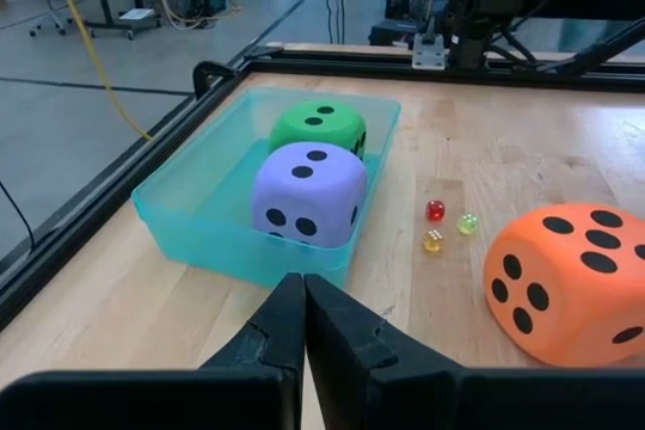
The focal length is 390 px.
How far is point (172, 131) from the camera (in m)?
0.506
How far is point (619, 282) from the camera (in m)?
0.205
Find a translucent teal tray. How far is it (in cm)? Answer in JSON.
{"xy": [192, 197], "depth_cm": 39.0}
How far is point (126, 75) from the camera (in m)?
3.051
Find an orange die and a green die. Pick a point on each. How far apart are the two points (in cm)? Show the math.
Orange die: at (564, 268), depth ≈ 21.9 cm
Green die: at (323, 121), depth ≈ 36.4 cm
Gap in the image plane ≈ 16.8 cm
Depth gap = 36.4 - 21.9 = 14.5 cm
Straight-line distance = √(gap in the image plane² + depth gap²) = √(16.8² + 14.5²) = 22.2 cm
